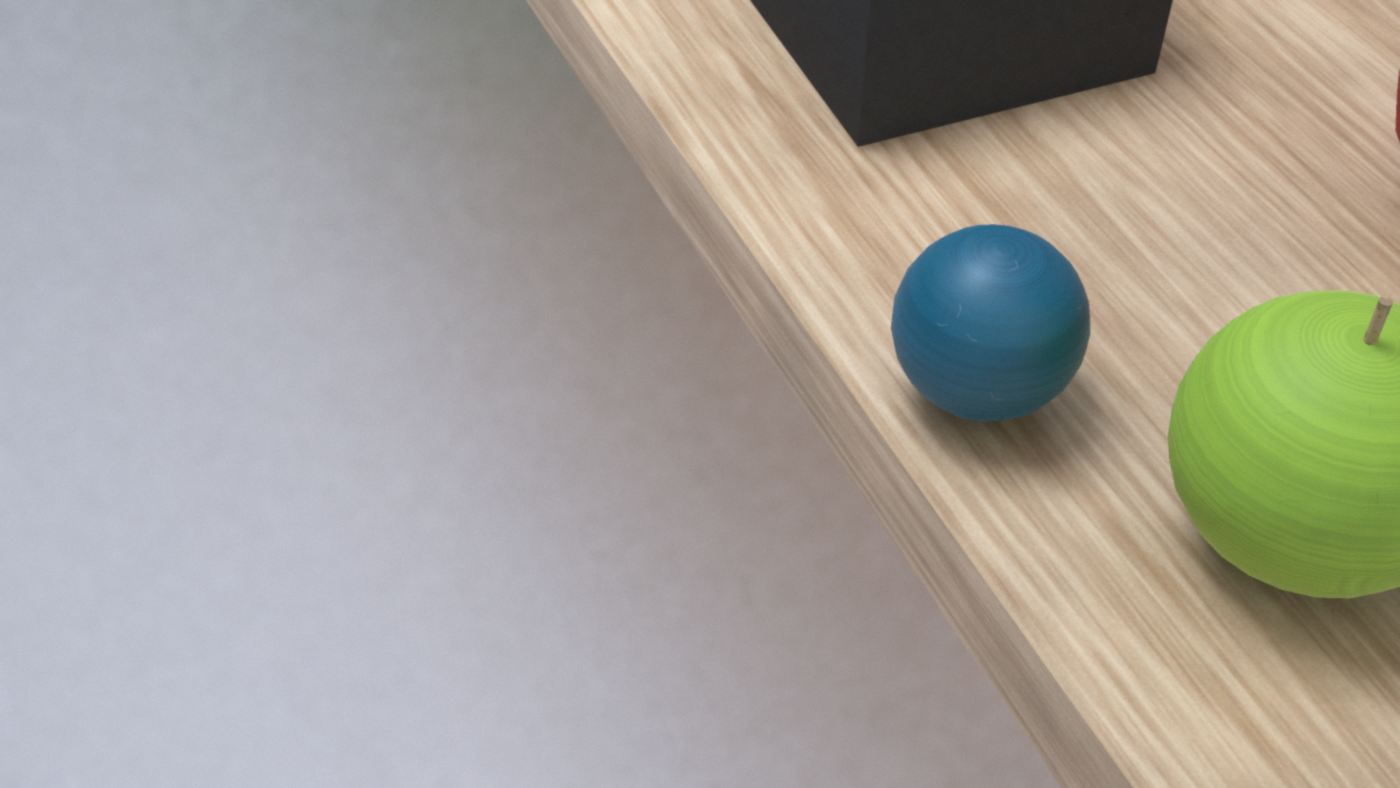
| the ball at column 991, row 322 z distance from camera (centimeters) | 34.9 |
| distance to the spot at column 60, row 495 minus distance to the spot at column 941, row 22 (centimeters) | 74.3 |
| the spot at column 973, row 25 depth estimate (centimeters) | 43.2 |
| distance from camera to the spot at column 389, row 294 (centimeters) | 131.2 |
| more distant: the spot at column 325, row 233 or the spot at column 3, row 770 | spot at column 325, row 233 |
